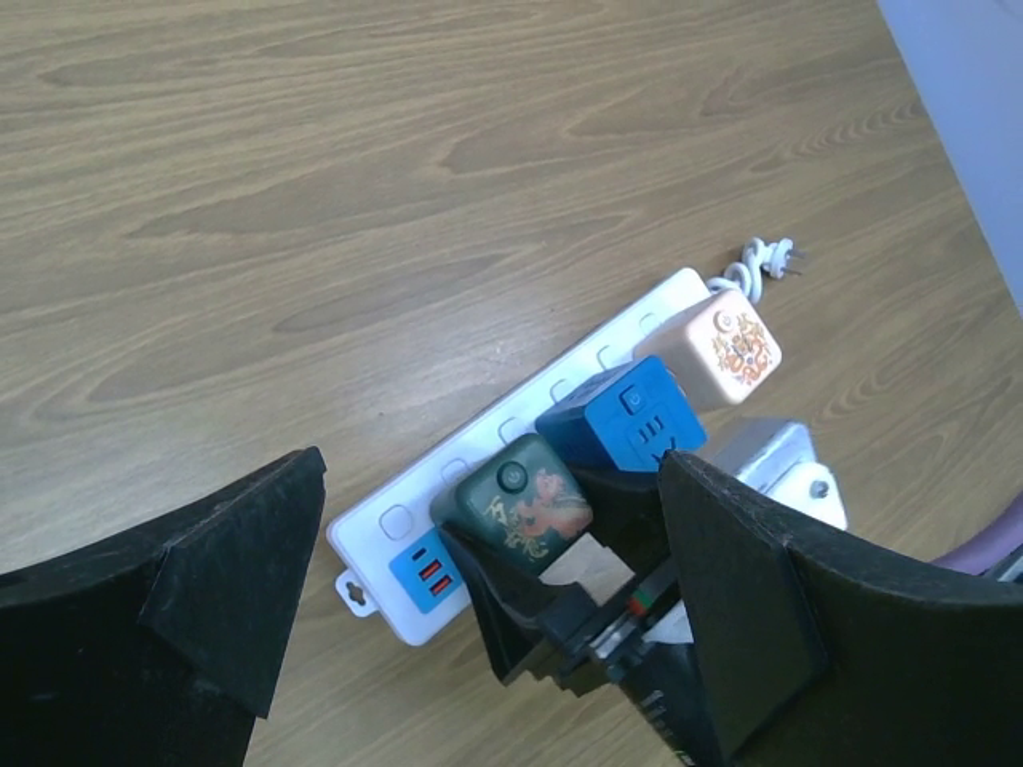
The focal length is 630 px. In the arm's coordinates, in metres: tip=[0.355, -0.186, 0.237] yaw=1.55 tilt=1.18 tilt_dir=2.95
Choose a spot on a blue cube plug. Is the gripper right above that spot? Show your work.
Blue cube plug: pixel (627, 416)
Spot straight below the gripper: (361, 515)
Gap right in the image ≈ 0.121 m
Gap up in the image ≈ 0.049 m
Image right, in the arm's axes = (cos(yaw), sin(yaw)) = (cos(1.55), sin(1.55)) = (0.021, 1.000)
Image up, in the arm's axes = (-sin(yaw), cos(yaw)) = (-1.000, 0.021)
Move = gap right × image right + gap up × image up = 0.121 × (0.021, 1.000) + 0.049 × (-1.000, 0.021) = (-0.046, 0.122) m
New position = tip + move = (0.355, -0.186) + (-0.046, 0.122) = (0.309, -0.064) m
Distance to move = √((-0.046)² + 0.122²) = 0.130 m
Lined up (within 0.02 m)? 0.130 ≥ 0.02, so no
